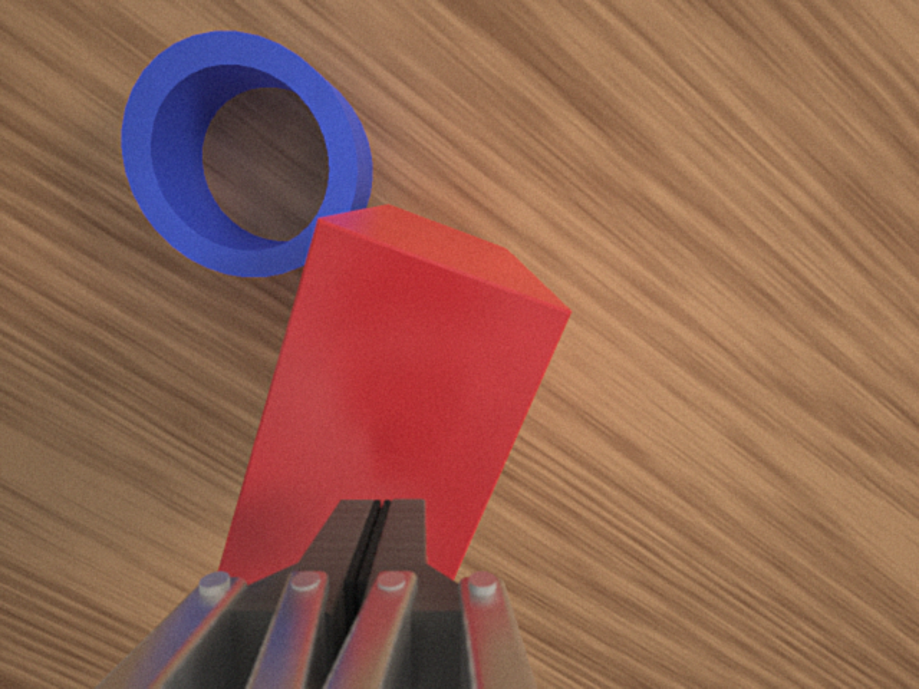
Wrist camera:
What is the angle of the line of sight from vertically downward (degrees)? 17 deg
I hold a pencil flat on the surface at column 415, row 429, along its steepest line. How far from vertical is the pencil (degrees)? 90 deg
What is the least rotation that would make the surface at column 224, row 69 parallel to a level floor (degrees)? 88 deg
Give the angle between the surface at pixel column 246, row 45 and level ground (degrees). 0 deg
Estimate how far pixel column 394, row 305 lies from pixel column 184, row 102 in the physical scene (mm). 174 mm
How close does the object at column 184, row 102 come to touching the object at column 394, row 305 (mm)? 11 mm
